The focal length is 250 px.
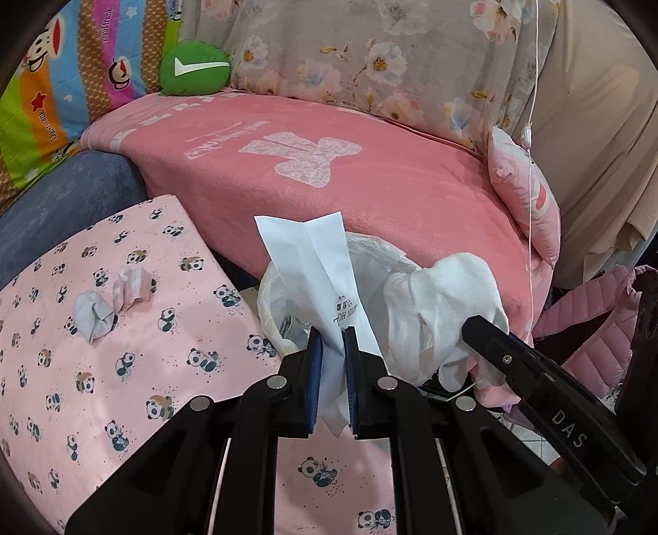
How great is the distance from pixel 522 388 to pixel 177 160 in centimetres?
61.9

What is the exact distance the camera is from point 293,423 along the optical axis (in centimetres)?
6.3

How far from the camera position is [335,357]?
11.6cm

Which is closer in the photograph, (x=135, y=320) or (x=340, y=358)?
(x=340, y=358)

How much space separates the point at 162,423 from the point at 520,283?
58.4cm

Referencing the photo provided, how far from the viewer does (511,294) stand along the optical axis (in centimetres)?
37.5

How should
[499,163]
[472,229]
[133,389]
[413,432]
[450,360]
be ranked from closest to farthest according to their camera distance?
[413,432] → [450,360] → [133,389] → [472,229] → [499,163]

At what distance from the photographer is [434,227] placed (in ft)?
1.395

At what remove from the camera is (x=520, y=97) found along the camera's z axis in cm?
53.7

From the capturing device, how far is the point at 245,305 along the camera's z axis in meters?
0.293

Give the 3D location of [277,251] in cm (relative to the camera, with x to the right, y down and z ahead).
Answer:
(-2.4, -0.8, 10.5)

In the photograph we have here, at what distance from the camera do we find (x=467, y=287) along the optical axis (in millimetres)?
147

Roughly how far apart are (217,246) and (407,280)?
19.38 inches

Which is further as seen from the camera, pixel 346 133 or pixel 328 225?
pixel 346 133

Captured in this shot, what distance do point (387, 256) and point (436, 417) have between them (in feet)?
1.129

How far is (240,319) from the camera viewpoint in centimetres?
27.6

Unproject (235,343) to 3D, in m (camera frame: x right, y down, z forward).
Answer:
(-0.109, 0.080, 0.255)
